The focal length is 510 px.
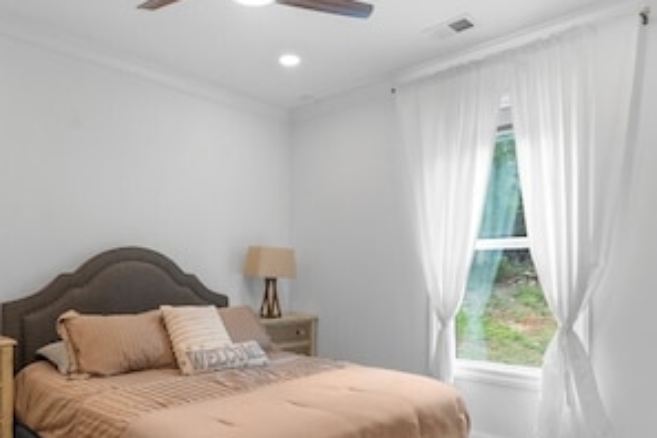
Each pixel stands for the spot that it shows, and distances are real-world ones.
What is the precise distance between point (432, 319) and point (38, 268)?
2.71 m

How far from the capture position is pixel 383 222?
408 cm

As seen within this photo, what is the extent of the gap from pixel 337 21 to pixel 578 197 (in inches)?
68.7

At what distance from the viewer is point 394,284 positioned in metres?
3.96

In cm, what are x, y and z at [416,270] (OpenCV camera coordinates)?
(65, 42, 385)

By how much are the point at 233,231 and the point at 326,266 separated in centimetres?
86

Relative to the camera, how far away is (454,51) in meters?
3.70

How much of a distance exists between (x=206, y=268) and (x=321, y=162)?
4.51 feet

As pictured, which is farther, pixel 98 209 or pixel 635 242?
pixel 98 209

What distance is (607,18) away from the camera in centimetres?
307

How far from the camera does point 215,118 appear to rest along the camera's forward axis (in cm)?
427

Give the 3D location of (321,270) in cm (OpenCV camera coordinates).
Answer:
(-8, 49, 447)

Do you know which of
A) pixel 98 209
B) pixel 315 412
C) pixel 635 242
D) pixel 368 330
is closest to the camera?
pixel 315 412

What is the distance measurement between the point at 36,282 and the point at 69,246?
31 cm

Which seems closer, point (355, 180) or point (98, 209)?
point (98, 209)

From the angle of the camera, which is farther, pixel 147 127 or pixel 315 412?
pixel 147 127

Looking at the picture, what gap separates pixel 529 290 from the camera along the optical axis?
11.0 feet

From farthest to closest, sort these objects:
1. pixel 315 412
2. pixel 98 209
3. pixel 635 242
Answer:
pixel 98 209 → pixel 635 242 → pixel 315 412

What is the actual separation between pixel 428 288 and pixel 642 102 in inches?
65.0

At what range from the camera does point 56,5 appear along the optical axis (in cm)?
300

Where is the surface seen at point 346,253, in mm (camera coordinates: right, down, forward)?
(131, 324, 4303)

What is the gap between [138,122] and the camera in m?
3.73

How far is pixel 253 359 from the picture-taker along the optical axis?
307 cm
